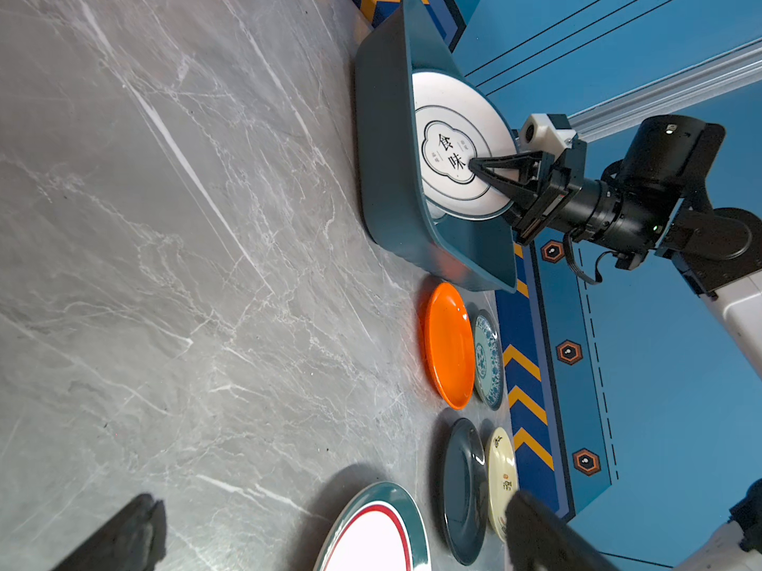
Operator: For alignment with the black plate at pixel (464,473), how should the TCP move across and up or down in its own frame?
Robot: The sideways and vertical offset from the gripper's axis to the black plate at pixel (464,473) is 17.4 cm to the right and 29.8 cm down.
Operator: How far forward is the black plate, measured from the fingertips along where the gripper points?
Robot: Ignoring sideways offset, the black plate is ahead of the fingertips along the tool axis by 26.2 cm.
